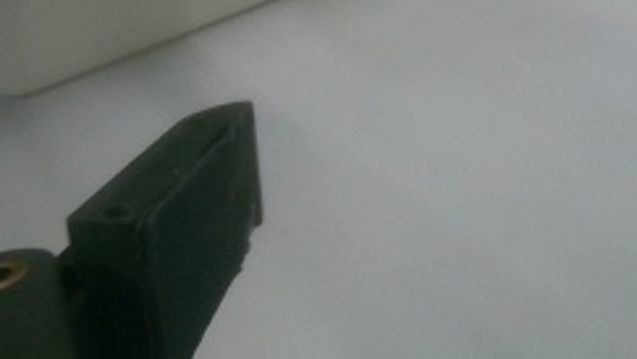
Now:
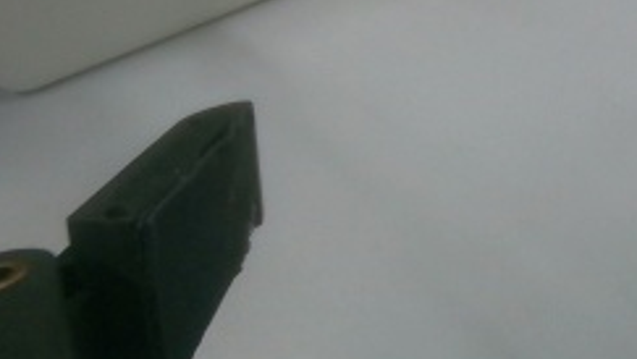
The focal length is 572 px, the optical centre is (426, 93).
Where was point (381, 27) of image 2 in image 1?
[375, 33]
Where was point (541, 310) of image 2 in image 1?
[532, 315]
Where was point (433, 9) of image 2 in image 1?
[427, 16]
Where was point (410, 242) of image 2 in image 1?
[402, 247]
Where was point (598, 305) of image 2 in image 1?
[589, 310]
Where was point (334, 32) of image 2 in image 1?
[328, 38]
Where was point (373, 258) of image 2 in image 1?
[366, 263]
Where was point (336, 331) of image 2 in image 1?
[329, 336]
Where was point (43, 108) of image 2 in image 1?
[36, 112]
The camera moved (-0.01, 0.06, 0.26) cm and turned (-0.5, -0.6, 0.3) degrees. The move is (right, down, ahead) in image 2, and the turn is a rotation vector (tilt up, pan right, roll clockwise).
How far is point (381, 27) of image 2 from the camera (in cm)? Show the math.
In image 1: (375, 33)
Lens distortion: small
Without the rotation = (375, 33) rotated by (0.5, 0.6, -0.3) degrees = (381, 28)
Shift in y = 28 − 27 = 1 px, too small to triangulate
Depth by eye ≈ 36.8 cm
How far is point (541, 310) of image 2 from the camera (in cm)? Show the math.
In image 1: (532, 315)
Lens distortion: small
Without the rotation = (532, 315) rotated by (0.5, 0.6, -0.3) degrees = (539, 309)
Shift in x = 539 − 541 = -2 px, too small to triangulate
Depth by eye ≈ 20.4 cm
